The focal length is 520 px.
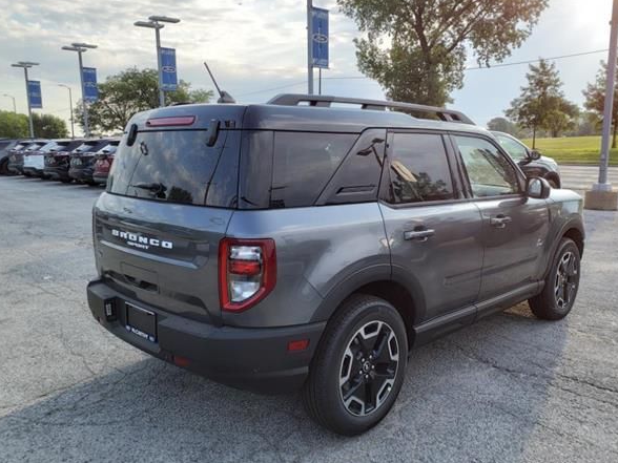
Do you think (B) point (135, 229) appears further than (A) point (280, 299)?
Yes

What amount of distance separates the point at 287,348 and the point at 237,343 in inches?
9.9

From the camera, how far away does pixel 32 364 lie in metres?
3.89

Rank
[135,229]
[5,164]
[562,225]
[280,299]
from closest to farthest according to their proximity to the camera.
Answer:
1. [280,299]
2. [135,229]
3. [562,225]
4. [5,164]

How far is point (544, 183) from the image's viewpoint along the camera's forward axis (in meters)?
4.20

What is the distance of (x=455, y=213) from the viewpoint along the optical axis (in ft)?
11.3

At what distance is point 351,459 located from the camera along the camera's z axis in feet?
8.92

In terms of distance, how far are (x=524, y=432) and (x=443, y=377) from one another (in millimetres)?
744

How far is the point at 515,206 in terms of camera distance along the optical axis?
4028 mm

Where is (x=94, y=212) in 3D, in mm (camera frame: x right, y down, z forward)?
(-1470, -129, 3546)

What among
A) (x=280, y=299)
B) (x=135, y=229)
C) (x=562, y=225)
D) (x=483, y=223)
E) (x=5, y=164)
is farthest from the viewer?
(x=5, y=164)

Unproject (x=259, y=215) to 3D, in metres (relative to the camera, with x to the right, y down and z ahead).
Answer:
(-0.24, -0.08, 2.49)

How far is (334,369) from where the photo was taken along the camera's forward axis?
2733 millimetres

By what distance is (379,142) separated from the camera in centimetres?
312

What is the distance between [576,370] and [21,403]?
3789 millimetres

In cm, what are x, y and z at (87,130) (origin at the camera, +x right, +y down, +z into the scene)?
(-1435, -654, 3363)

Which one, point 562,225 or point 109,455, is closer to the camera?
point 109,455

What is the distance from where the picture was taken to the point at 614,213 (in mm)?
11253

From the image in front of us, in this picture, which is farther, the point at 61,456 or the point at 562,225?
the point at 562,225

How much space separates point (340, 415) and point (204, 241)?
118cm

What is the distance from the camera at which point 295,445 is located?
2.85m

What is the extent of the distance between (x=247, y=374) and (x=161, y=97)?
1932 cm

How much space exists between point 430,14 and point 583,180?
9258 mm
